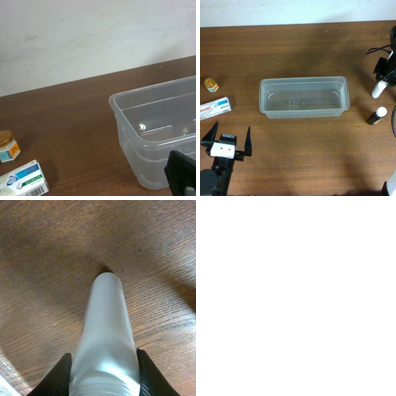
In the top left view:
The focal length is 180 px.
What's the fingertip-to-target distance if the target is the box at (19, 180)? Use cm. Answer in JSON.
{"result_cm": 20.7}

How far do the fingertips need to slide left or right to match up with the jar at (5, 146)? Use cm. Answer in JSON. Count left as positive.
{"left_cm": 13.9}

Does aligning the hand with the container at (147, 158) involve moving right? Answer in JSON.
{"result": true}

